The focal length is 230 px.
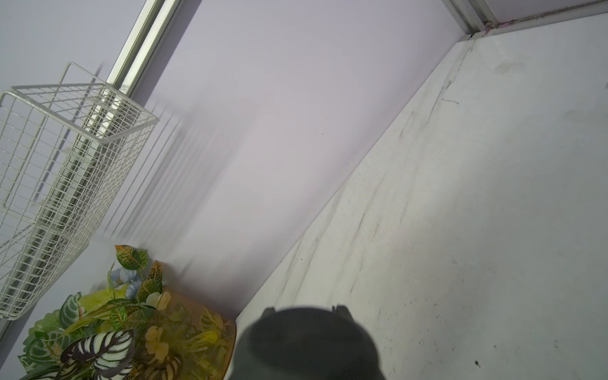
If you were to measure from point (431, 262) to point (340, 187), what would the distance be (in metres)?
0.28

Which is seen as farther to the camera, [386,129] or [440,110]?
[386,129]

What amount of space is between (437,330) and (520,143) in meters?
0.18

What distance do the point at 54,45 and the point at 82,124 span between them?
10.7cm

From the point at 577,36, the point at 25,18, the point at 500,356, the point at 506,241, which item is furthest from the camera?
the point at 25,18

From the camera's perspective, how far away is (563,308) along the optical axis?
0.500 feet

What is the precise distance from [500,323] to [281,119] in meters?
0.38

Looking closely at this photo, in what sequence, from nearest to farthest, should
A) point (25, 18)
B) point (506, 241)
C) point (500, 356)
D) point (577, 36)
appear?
point (500, 356)
point (506, 241)
point (577, 36)
point (25, 18)

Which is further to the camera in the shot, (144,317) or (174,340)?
(174,340)

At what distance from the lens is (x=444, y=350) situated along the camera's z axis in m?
0.19

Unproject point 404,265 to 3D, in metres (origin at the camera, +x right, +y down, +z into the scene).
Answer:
(0.111, 0.077, 0.261)

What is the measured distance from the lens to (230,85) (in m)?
0.40

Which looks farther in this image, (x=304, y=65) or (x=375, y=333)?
(x=304, y=65)

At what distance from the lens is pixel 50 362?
39.1 centimetres

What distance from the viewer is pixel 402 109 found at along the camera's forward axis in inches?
18.07

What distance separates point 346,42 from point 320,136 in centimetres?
15.6

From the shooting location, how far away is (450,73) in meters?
0.37

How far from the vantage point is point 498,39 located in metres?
0.32

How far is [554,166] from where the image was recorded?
19.4 cm

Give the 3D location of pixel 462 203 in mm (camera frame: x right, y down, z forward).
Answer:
(165, 13, 243)

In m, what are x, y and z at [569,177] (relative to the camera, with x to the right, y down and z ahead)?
(0.208, -0.009, 0.183)

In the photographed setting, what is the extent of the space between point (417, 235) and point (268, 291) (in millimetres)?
326

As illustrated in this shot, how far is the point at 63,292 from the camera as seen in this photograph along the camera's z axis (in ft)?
1.61
